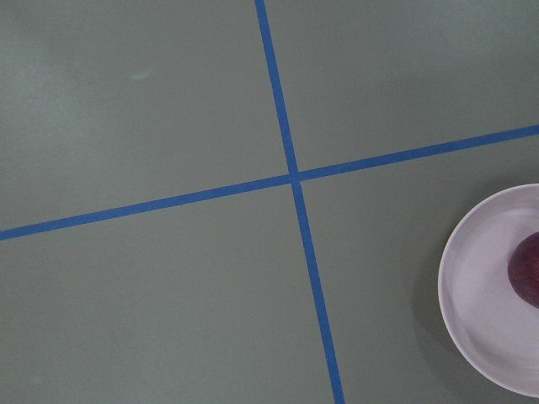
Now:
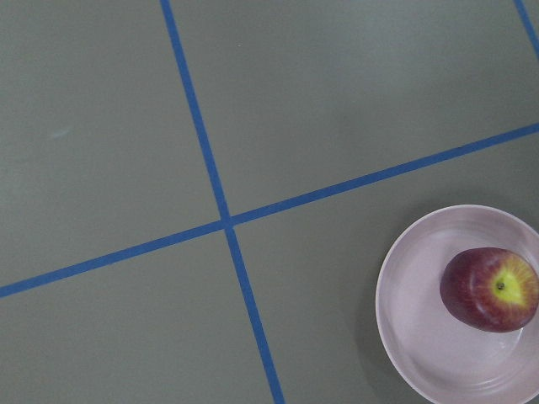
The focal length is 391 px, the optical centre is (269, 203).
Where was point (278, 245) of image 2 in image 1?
[343, 204]
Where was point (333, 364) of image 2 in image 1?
[387, 327]
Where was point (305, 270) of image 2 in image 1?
[368, 232]
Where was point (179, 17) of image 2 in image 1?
out of view
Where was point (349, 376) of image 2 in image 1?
[402, 340]
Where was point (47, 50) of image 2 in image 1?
out of view
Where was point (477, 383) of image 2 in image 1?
[534, 365]
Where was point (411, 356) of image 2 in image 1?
[468, 329]
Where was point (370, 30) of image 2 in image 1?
out of view
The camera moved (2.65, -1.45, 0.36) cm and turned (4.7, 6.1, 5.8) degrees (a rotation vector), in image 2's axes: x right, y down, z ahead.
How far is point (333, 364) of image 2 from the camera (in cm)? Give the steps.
Same point in image 1: (387, 327)
Lens distortion: small
With the camera's turn undone = (387, 327) rotated by (-4.7, -6.1, -5.8) degrees = (359, 349)
Disparity in x = 359 - 333 = 26 px
Pixels from centre = 359 - 269 = 90 px
Depth = (focal length * move right - pixels from centre * move ahead) / disparity = (391 * 2.65 - 90 * 0.36) / 26 = (1036.15 - 32.4) / 26 = 1003.75 / 26 = 38.6 cm
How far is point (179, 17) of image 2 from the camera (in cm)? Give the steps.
Same point in image 1: out of view, so can't triangulate
Depth by eye ≈ 45.8 cm
